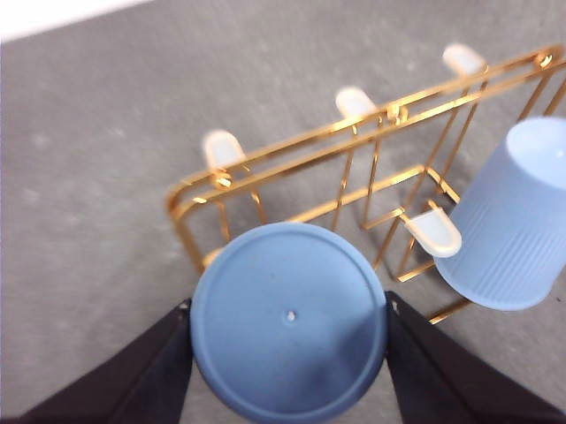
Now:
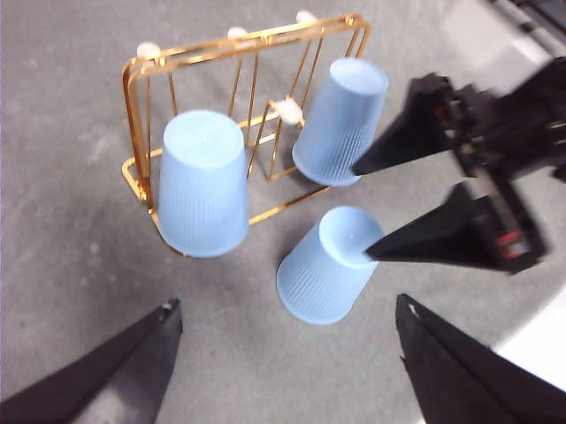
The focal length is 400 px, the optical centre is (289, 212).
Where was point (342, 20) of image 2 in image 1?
[530, 60]
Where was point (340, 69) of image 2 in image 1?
[524, 141]
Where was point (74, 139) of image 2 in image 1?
[155, 227]
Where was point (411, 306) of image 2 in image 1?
on the gripper
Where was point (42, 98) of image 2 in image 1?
[125, 175]
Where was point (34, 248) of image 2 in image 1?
hidden
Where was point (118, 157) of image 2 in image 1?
[202, 250]
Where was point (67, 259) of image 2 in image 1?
hidden
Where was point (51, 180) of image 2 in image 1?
[124, 285]
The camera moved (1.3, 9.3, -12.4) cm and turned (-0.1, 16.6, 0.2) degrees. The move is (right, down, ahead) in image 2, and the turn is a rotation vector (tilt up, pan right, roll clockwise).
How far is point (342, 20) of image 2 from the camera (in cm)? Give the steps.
Same point in image 1: (530, 60)
Lens distortion: small
Without the rotation = (530, 60) rotated by (0.1, -16.6, -0.2) degrees = (392, 76)
Parallax in y = 76 - 20 = 56 px
Pixels from centre = 76 - 212 = -136 px
Depth = (focal length * move down - pixels from centre * move ahead) / parallax = (400 * 9.3 - (-136) * (-12.4)) / 56 = (3720 - 1686.4) / 56 = 2033.6 / 56 = 36.3 cm
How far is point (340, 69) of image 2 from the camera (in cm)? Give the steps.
Same point in image 1: (524, 141)
Lens distortion: small
Without the rotation = (524, 141) rotated by (0.1, -16.6, -0.2) degrees = (387, 148)
Parallax in y = 148 - 69 = 79 px
Pixels from centre = 148 - 212 = -64 px
Depth = (focal length * move down - pixels from centre * move ahead) / parallax = (400 * 9.3 - (-64) * (-12.4)) / 79 = (3720 - 793.6) / 79 = 2926.4 / 79 = 37.0 cm
